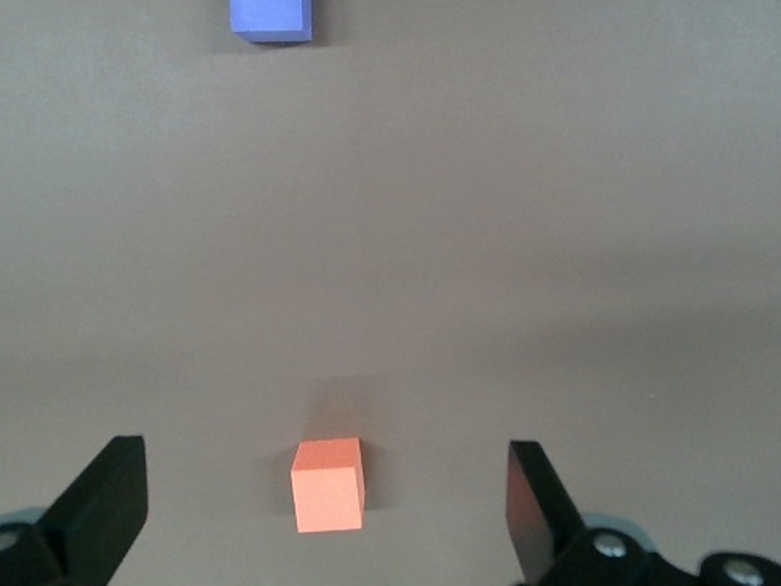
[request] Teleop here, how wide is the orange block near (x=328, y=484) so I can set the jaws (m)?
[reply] 0.065 m
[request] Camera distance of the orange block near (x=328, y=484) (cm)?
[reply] 57.3 cm
